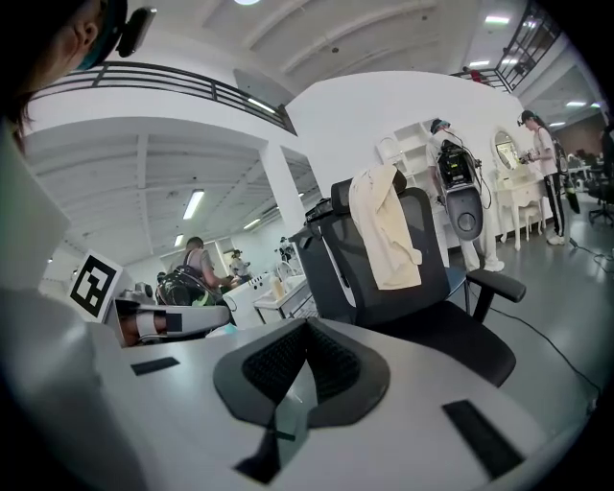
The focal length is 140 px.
Depth check: which is nearer the camera, the garment at (384,230) or point (224,212)? the garment at (384,230)
Report the point-to-point distance between the garment at (384,230) and point (381,210). about 0.08m
How far from the camera would you say point (267,170) is? about 1.79m
How far is point (339,168) from me, looking through this camera? about 2.17m
Distance, point (224,212) to point (302,162)? about 2.90m
What depth would a depth sensor at the camera report for point (381,210)? about 0.54m
